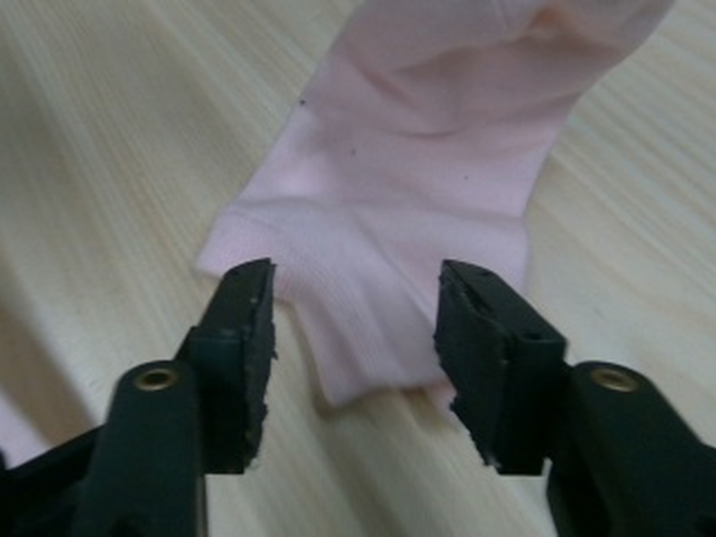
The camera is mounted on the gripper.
dist pixel (189, 233) to pixel (285, 394)?
A. 10.5 cm
B. 3.1 cm
C. 5.7 cm
C.
Let me check the distance from pixel (462, 222) to pixel (401, 182).
A. 1.2 cm
B. 2.2 cm
B.
I wonder if pixel (703, 79) is further away from the camera than pixel (401, 182).
A. Yes
B. No
A.
